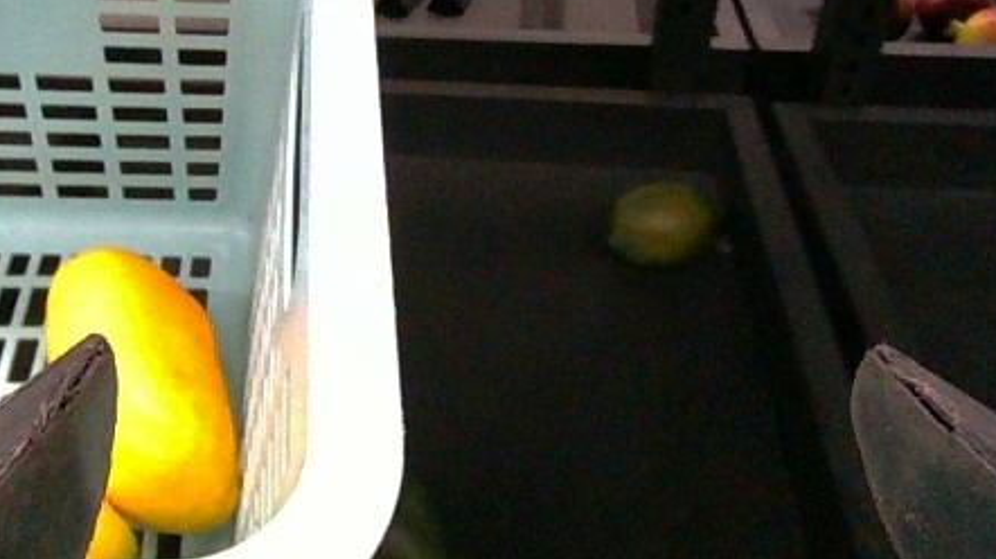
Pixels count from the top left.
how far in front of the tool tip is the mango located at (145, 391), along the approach 14.5 cm in the pointing direction.
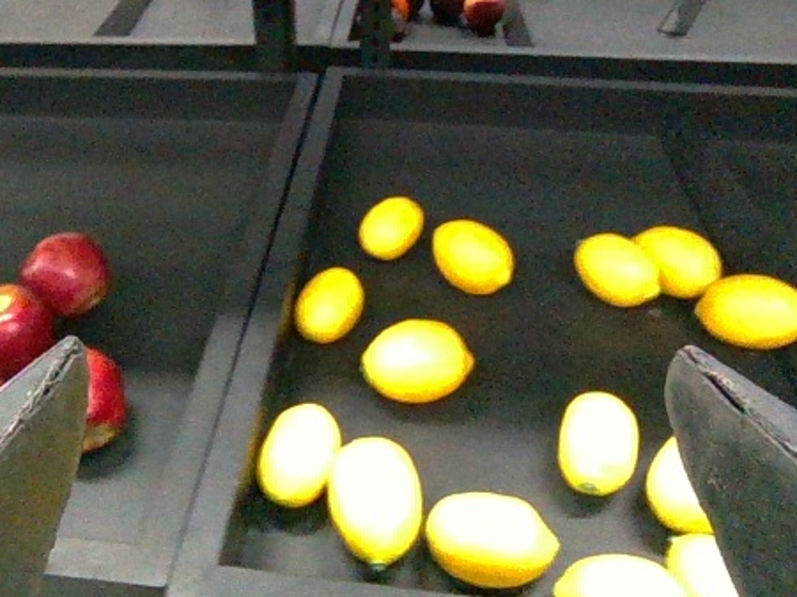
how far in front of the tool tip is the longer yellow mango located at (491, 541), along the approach 20.5 cm in the pointing direction.
